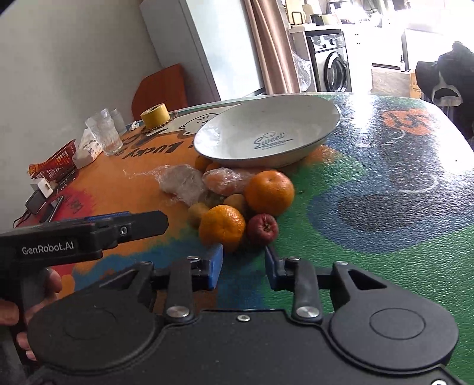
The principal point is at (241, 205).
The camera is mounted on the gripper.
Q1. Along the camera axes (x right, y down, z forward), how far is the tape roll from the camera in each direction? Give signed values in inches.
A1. (-9.9, -9.0, 22.4)

